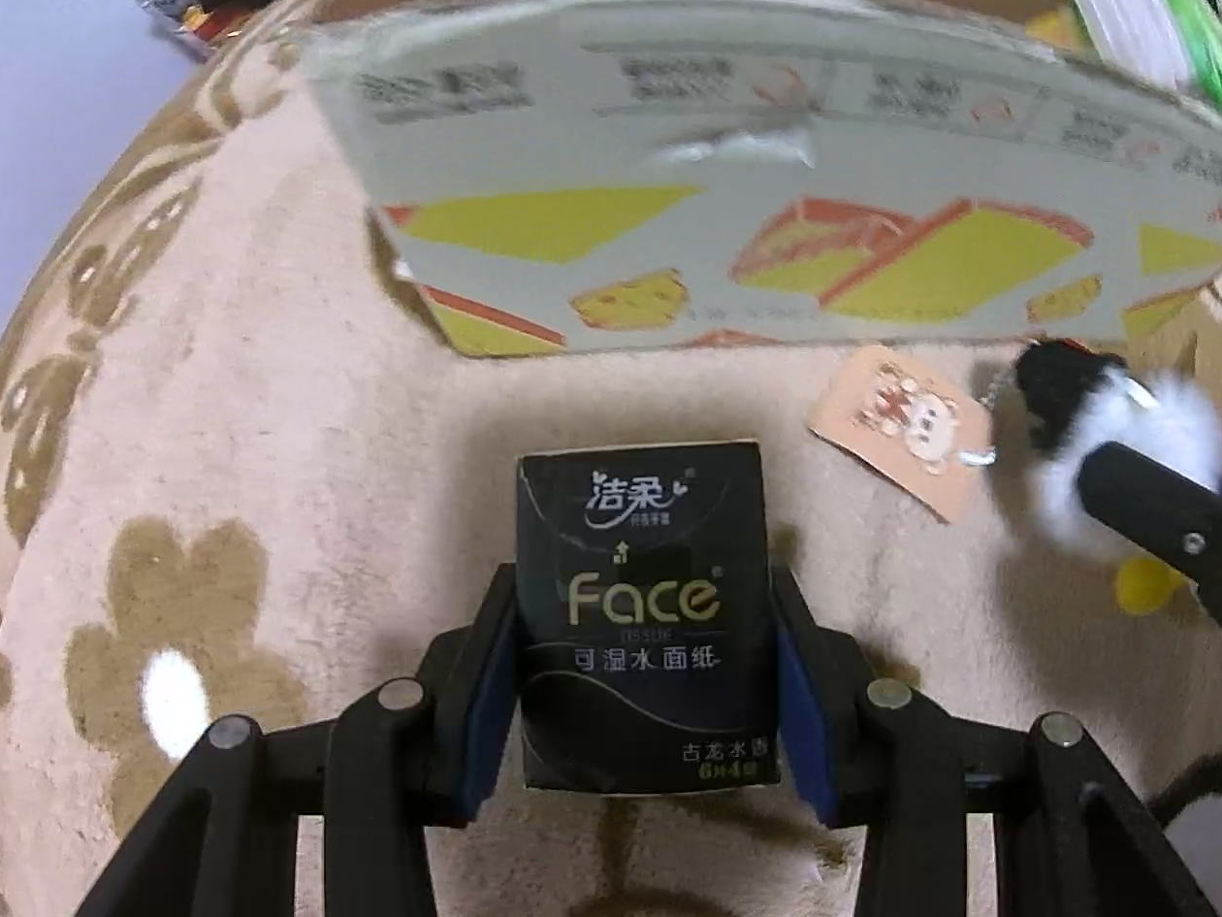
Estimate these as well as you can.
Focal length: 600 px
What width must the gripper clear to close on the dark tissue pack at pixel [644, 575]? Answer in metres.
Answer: 0.043 metres
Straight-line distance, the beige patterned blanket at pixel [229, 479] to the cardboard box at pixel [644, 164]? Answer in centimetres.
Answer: 15.4 centimetres
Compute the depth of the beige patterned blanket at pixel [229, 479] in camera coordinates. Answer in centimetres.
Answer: 15.4 centimetres
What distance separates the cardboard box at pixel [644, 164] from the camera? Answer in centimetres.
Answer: 9.8 centimetres
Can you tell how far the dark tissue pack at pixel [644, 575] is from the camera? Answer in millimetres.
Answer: 102 millimetres
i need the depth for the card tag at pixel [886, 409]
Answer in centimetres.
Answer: 15.8 centimetres
